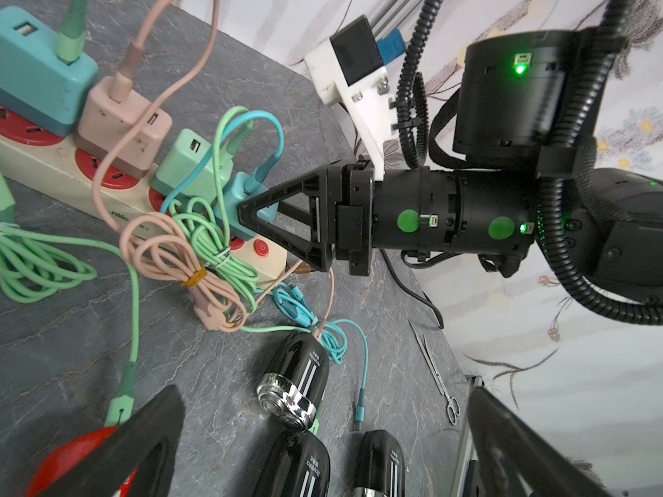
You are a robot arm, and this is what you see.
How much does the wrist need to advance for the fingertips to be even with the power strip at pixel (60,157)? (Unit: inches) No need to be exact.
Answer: Roughly 4 in ahead of the tips.
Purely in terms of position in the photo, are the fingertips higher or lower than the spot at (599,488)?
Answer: The fingertips are higher in the photo.
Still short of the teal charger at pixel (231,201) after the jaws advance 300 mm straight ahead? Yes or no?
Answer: No.
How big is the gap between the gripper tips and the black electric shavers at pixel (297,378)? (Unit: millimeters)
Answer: 152 mm, roughly.
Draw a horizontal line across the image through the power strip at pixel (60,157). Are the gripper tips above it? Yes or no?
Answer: No.
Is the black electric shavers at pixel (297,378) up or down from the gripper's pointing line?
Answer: You'd move down.
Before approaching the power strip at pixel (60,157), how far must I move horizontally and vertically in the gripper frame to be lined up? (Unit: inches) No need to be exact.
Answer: Shift 6 in left and 2 in up.
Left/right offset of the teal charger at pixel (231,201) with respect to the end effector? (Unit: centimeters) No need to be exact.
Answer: Estimate: 7 cm left.
